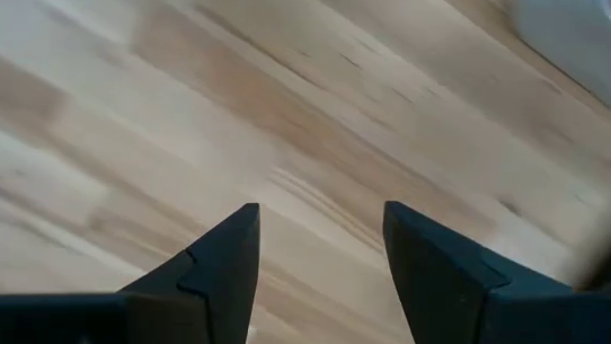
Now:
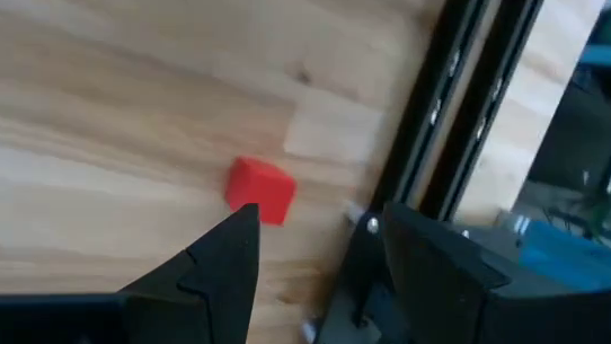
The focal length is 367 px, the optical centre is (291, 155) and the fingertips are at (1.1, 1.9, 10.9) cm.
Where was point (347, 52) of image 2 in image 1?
[555, 195]
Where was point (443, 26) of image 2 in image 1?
out of view
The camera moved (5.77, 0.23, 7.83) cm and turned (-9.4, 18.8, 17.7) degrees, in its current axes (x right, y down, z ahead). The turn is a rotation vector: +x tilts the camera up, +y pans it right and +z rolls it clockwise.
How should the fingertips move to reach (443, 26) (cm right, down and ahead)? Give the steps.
In image 1: out of view, so can't triangulate
Depth by eye ≈ 26.7 cm
Right of the camera ≈ 11.2 cm
Down from the camera ≈ -9.5 cm
From the fingertips = (right, down, depth) − fingertips = (11.2, -9.5, 26.7) − (1.1, 1.9, 10.9) = (10.1, -11.4, 15.8) cm
Between the fingers? no
